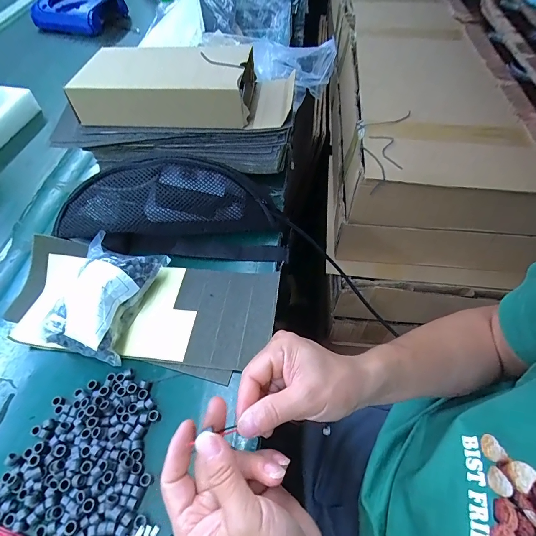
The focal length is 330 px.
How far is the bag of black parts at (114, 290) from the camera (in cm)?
38.6
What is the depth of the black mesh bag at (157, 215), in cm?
42.8
